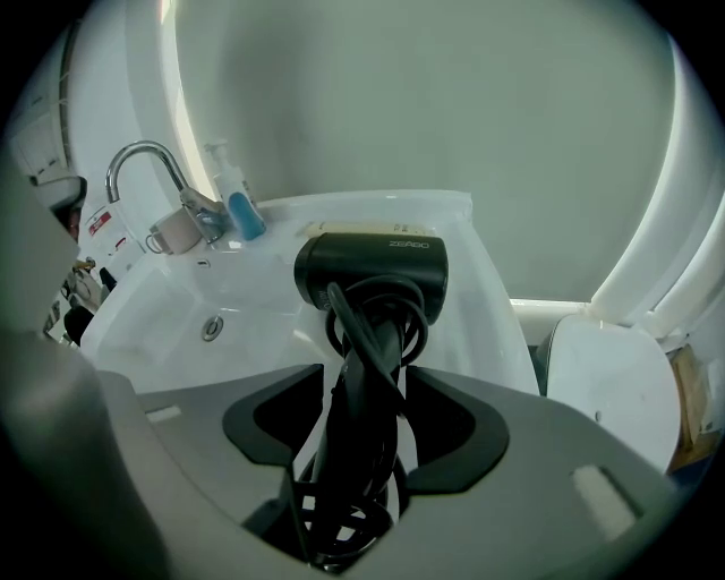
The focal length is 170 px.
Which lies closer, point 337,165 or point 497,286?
point 497,286

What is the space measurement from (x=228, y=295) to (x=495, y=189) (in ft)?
2.093

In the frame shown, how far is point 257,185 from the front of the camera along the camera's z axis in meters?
0.399

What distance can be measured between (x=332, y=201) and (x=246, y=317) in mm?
286

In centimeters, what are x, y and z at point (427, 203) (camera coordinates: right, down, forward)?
(9.6, -12.4, 23.3)

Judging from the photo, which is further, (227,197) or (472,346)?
(227,197)

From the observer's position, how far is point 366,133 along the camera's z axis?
284mm

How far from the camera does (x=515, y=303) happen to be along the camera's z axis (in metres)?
0.465

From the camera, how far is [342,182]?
369 millimetres

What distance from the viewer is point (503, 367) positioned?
0.115 meters

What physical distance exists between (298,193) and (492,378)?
51.7cm

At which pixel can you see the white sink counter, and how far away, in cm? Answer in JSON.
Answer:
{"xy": [491, 306], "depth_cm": 15.2}

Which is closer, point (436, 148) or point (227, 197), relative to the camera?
point (227, 197)

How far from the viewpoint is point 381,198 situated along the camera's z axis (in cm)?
24.2

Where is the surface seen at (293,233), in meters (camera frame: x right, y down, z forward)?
(-0.117, -0.089, 0.270)

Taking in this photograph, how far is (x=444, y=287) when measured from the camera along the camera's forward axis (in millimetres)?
126

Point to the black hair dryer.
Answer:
(370, 267)

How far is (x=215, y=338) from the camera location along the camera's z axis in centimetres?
29.8

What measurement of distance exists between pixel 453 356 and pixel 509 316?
0.239 feet
